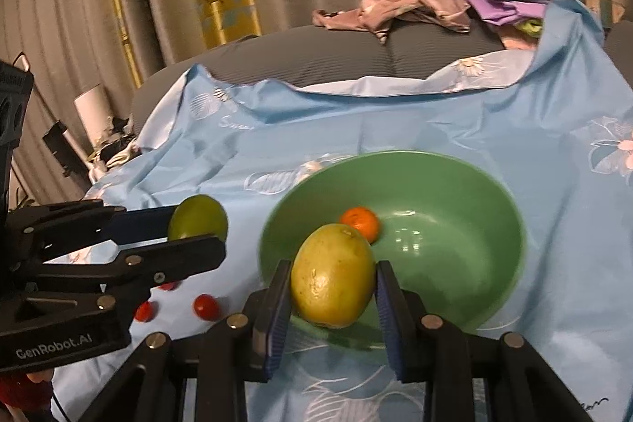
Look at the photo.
Query: What would you say the width of the yellow fruit at pixel column 333, row 274 is?
Result: 3.3 centimetres
Query: Next: the yellow fruit at pixel column 333, row 274 or the green fruit at pixel column 198, row 222, which is closer to the camera?
Result: the yellow fruit
